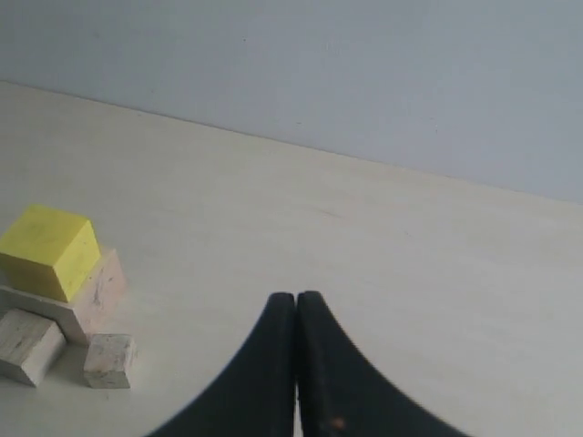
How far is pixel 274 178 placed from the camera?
699mm

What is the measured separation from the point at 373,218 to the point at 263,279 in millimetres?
196

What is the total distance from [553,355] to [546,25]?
396 mm

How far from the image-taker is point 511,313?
1.857 ft

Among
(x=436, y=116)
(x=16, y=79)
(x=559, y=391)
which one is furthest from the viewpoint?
(x=16, y=79)

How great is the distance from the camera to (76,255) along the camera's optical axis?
425mm

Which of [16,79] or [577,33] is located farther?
[16,79]

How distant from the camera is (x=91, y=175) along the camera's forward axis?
66.6 centimetres

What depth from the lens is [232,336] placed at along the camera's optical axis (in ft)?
1.672

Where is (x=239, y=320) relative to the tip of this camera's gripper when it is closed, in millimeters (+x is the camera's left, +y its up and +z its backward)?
(61, -106, -404)

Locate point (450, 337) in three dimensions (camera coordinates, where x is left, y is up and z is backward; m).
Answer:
(-0.190, -0.162, -0.534)

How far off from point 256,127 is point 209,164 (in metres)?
0.109

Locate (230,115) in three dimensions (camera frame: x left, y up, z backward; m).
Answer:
(0.099, 0.143, -0.753)

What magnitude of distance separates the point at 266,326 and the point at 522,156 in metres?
0.695

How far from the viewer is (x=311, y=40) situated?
0.632m

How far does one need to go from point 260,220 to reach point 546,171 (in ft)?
1.455

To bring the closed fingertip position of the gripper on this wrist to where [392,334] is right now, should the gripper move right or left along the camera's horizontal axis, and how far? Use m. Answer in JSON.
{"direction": "right", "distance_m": 0.118}

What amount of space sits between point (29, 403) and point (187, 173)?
1.173 feet

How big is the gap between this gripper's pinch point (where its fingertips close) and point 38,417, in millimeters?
434

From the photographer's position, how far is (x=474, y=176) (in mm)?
729

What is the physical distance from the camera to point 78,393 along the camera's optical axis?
17.84 inches

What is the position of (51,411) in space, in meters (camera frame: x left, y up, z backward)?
(0.231, -0.205, -0.440)

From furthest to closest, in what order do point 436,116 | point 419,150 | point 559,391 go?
point 419,150
point 436,116
point 559,391

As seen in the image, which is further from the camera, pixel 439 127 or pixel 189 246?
pixel 439 127

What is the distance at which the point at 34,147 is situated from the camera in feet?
2.282

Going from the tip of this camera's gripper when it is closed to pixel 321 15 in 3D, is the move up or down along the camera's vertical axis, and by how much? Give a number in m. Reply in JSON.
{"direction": "up", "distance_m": 0.282}

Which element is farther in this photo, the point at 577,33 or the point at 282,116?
the point at 282,116
